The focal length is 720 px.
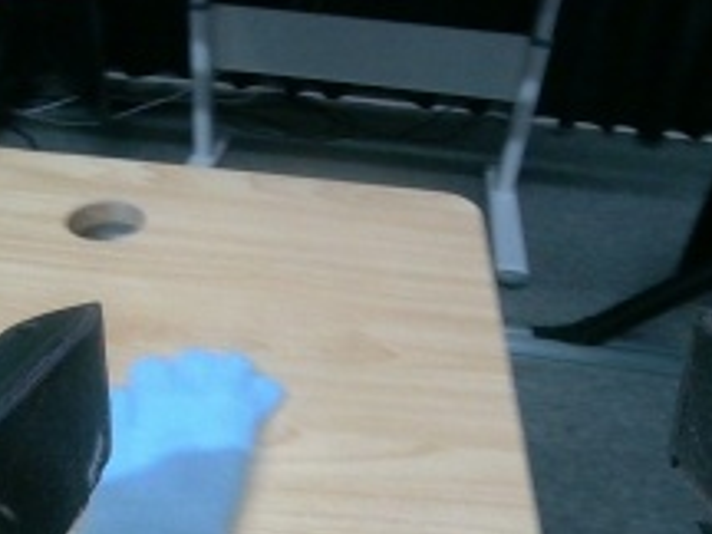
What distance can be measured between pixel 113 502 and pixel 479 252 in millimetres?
286

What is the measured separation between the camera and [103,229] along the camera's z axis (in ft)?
1.49

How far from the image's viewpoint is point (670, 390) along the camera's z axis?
1.27 meters

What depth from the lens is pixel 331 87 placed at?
2.18m

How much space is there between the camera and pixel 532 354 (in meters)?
1.32

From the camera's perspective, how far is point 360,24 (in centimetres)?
161.2

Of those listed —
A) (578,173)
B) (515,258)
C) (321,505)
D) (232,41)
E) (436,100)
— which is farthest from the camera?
(436,100)

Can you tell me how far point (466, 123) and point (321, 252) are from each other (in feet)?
5.81

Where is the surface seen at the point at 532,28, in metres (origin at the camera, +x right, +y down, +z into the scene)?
(0.380, -0.517, 1.611)

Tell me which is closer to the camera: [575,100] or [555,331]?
[555,331]

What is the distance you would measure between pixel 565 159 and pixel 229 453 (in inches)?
73.86

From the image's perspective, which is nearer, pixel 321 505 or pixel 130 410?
pixel 321 505

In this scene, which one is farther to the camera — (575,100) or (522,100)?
(575,100)

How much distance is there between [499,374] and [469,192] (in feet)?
4.79

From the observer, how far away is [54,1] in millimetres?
1827

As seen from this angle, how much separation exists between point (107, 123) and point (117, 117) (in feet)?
0.17

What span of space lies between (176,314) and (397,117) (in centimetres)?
181.8

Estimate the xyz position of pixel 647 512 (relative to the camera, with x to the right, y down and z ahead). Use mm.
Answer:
(426, 361, 1049)

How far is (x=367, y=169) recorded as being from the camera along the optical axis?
6.076 feet

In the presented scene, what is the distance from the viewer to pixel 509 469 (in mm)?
324

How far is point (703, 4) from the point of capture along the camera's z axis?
6.437 ft

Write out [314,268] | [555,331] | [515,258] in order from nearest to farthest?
1. [314,268]
2. [555,331]
3. [515,258]

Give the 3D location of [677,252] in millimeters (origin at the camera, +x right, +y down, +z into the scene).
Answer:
(732, -31, 1679)
